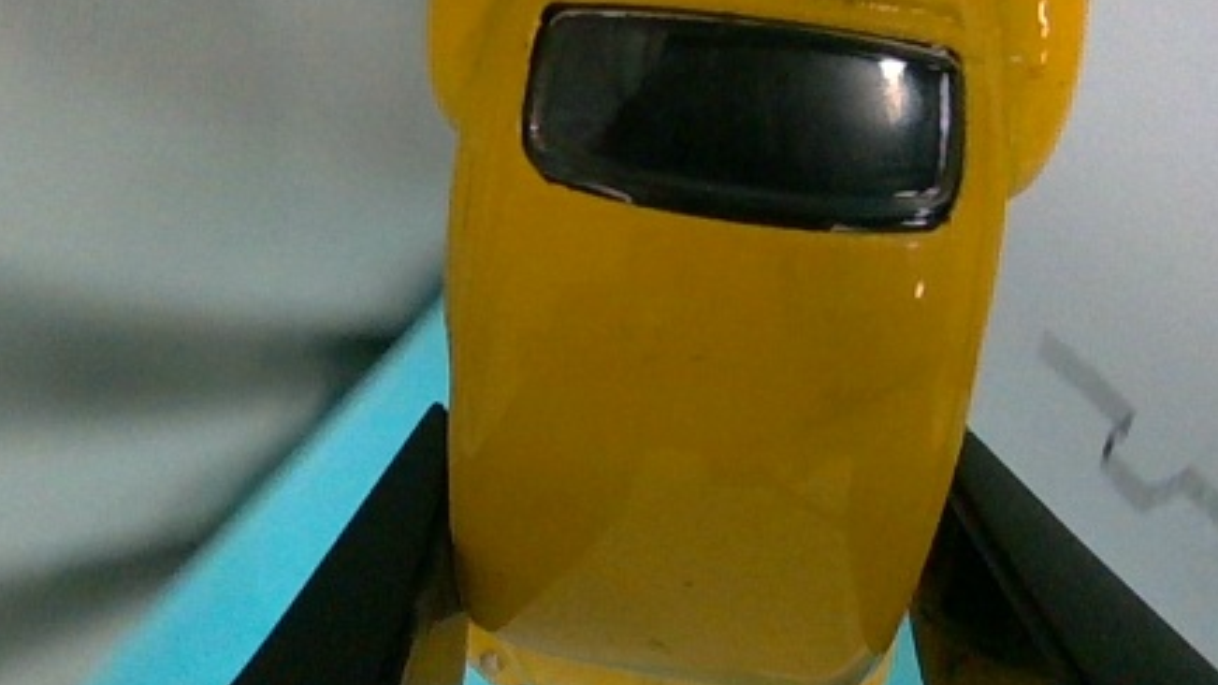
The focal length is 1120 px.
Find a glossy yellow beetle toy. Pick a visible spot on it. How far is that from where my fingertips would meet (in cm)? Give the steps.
Where the fingertips would meet: pixel (658, 415), depth: about 10.2 cm
Glossy yellow beetle toy: pixel (759, 1), depth: about 6.8 cm
Forward = object depth - fingertip depth = 6.8 - 10.2 = -3.4 cm
Right of the fingertips: about 0.3 cm
Down from the fingertips: about -3.2 cm
Distance = sqrt(forward^2 + right^2 + down^2) = sqrt((-3.4)^2 + 0.3^2 + (-3.2)^2) = 4.7 cm
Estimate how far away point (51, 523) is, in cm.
30.2
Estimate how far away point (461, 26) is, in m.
0.079
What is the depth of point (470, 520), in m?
0.079
